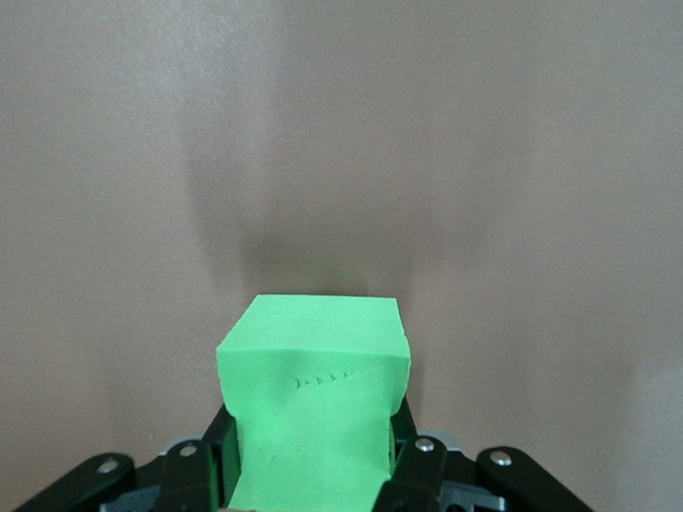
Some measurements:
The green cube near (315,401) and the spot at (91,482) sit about 2.4 inches from each other.
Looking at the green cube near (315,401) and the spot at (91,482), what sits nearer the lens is the spot at (91,482).
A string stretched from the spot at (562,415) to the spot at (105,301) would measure 9.3 inches.
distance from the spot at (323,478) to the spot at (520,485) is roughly 2.6 inches
